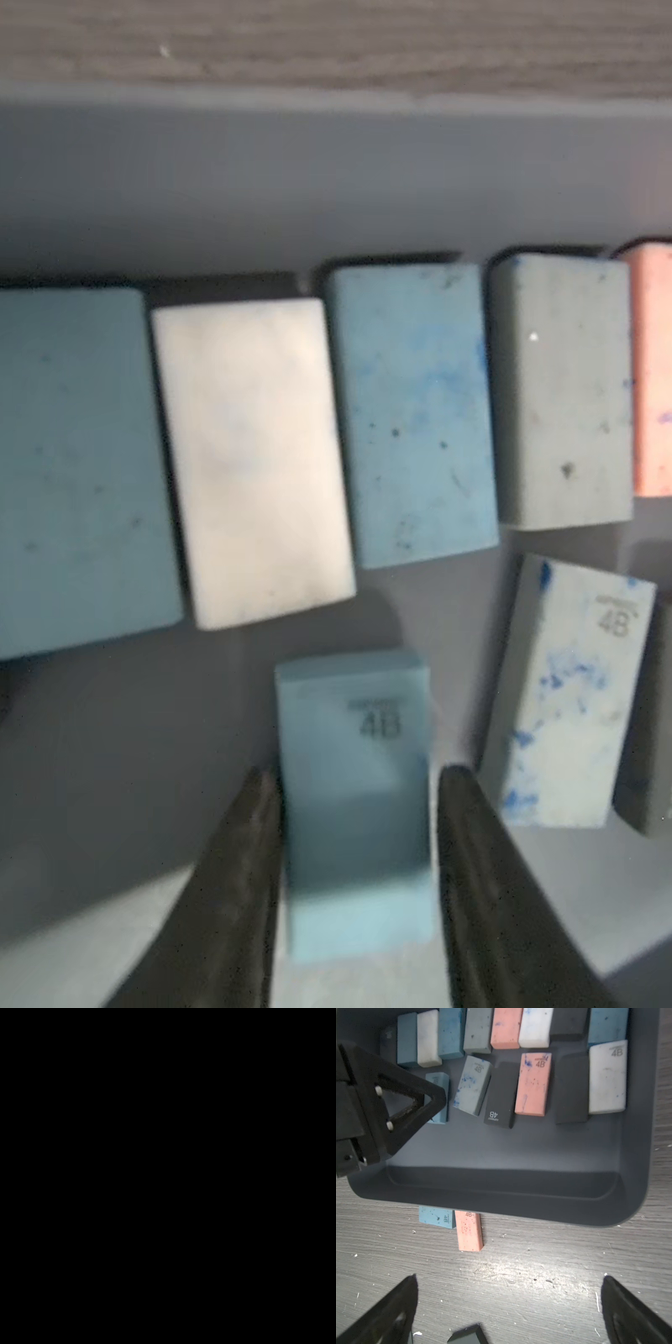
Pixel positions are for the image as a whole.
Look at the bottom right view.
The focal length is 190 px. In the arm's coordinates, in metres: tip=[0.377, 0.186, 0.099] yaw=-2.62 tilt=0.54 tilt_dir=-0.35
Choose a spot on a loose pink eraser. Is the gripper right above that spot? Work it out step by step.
Loose pink eraser: at (470, 1232)
Going straight down, the gripper lands at: (547, 1231)
Gap right in the image ~ -0.075 m
Gap up in the image ~ -0.006 m
Image right, in the arm's axes = (cos(yaw), sin(yaw)) = (cos(-2.62), sin(-2.62)) = (-0.867, -0.498)
Image up, in the arm's axes = (-sin(yaw), cos(yaw)) = (0.498, -0.867)
Move = gap right * image right + gap up * image up = -0.075 * (-0.867, -0.498) + (-0.006) * (0.498, -0.867) = (0.062, 0.043) m
Goal = tip + move = (0.377, 0.186) + (0.062, 0.043) = (0.439, 0.229) m
Distance to move = sqrt(0.062**2 + 0.043**2) = 0.075 m
Lined up (within 0.02 m)? 0.075 >= 0.02, so no
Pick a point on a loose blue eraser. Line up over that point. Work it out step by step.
Loose blue eraser: at (436, 1217)
Going straight down, the gripper lands at: (547, 1231)
Gap right in the image ~ -0.116 m
Gap up in the image ~ 0.005 m
Image right, in the arm's axes = (cos(yaw), sin(yaw)) = (cos(-2.62), sin(-2.62)) = (-0.867, -0.498)
Image up, in the arm's axes = (-sin(yaw), cos(yaw)) = (0.498, -0.867)
Move = gap right * image right + gap up * image up = -0.116 * (-0.867, -0.498) + 0.005 * (0.498, -0.867) = (0.103, 0.053) m
Goal = tip + move = (0.377, 0.186) + (0.103, 0.053) = (0.480, 0.239) m
Distance to move = sqrt(0.103**2 + 0.053**2) = 0.116 m
Lined up to begin with (within 0.02 m)? 0.116 >= 0.02, so no
